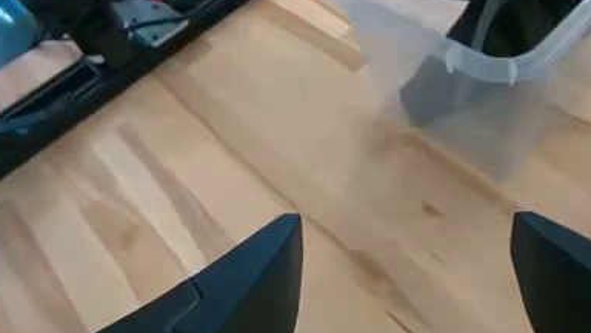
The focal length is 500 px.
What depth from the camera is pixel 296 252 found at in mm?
102

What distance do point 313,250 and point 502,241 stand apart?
0.494ft

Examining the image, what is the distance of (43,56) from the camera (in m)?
0.689

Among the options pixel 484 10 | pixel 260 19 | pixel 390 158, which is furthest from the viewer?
pixel 260 19

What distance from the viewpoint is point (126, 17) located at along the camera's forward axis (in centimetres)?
57.1

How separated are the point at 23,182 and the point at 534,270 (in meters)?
0.576

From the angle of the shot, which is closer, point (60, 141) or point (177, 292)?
point (177, 292)

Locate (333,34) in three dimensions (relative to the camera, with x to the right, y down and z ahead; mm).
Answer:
(43, -147, 558)

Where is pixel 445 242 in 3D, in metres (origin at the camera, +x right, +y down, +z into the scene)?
(0.118, 0.060, 0.379)

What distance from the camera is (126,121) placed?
57.4 centimetres

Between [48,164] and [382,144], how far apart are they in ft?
1.178

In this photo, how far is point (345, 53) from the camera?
0.535 meters

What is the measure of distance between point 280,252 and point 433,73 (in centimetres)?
29.8

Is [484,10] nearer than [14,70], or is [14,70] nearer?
[484,10]

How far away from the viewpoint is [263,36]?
1.944 feet

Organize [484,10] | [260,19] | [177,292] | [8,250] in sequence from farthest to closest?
[260,19]
[8,250]
[484,10]
[177,292]

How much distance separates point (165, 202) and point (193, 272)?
0.084 metres

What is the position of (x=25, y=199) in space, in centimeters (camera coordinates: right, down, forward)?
(-27.0, 3.3, 55.0)

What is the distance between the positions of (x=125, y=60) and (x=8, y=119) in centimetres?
14.4

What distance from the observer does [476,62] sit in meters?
0.280

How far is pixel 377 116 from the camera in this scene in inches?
18.56

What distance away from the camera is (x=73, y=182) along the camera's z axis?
0.543m

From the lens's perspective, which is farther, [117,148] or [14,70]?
[14,70]
